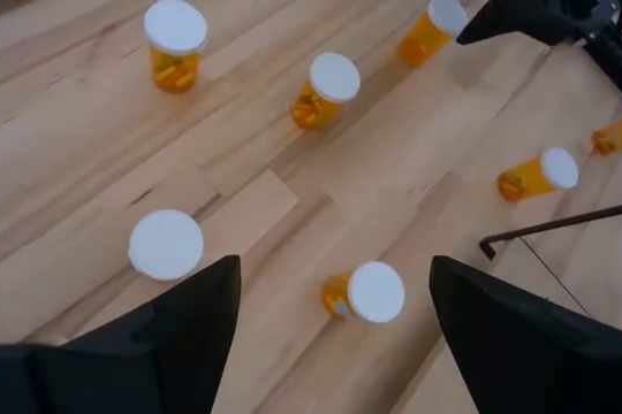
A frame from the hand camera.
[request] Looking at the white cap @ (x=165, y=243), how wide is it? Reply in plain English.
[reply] Just about 44mm.
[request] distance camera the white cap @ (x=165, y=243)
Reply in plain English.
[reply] It's about 237mm away.
